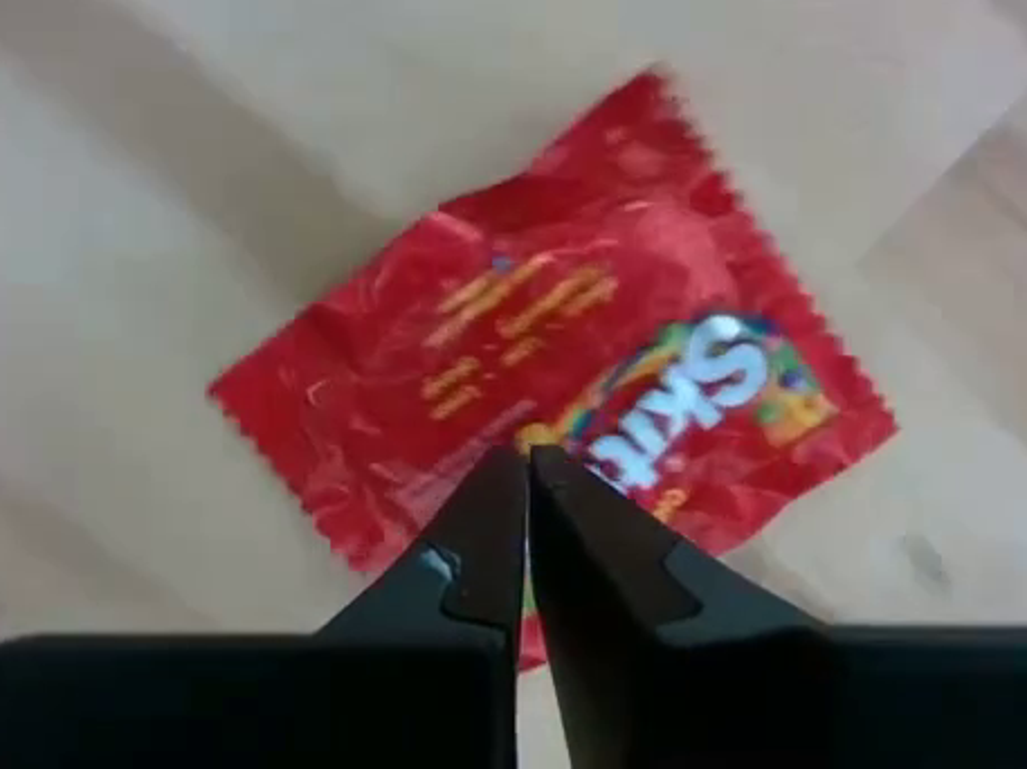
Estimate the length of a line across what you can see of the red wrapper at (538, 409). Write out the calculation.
Actual size ≈ 8.6 cm
Opposite edges: (335, 548), (773, 249)
Apparent size = √((773 - 335)² + (548 - 249)²) = 530 px
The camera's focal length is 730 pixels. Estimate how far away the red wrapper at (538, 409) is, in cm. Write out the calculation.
Depth = focal length × actual size / apparent size = 730 × 8.6 / 530 = 11.8 cm
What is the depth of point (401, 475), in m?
0.118
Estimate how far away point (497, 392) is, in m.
0.114
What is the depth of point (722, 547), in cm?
12.4
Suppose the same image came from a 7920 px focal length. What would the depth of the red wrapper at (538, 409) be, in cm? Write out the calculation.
Depth = focal length × actual size / apparent size = 7920 × 8.6 / 530 = 128.5 cm
